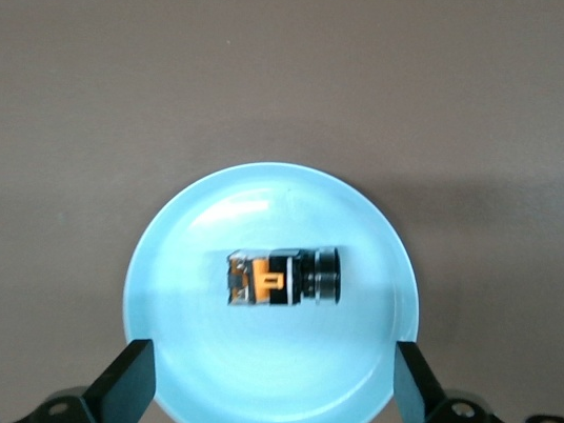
Q1. How far is the light blue plate seen at (x=276, y=395) from the orange switch seen at (x=281, y=277), in cm?
A1. ~9.0 cm

Q2. Checking: how far is pixel (x=391, y=363) from pixel (x=123, y=116), in cm?
A2. ~24.1 cm

Q3. Estimate how far pixel (x=39, y=257) lies from pixel (x=252, y=263) in the physical scene. (Unit: cm)
A3. ~15.9 cm

Q4. depth from camera for the light blue plate seen at (x=276, y=395)
(Unit: cm)
A4. ~26.9 cm

Q5. How far back from the lens is pixel (x=123, y=116), in cm?
A5. ~27.9 cm

Q6. distance camera the orange switch seen at (x=281, y=277)
(Unit: cm)
A6. ~23.6 cm

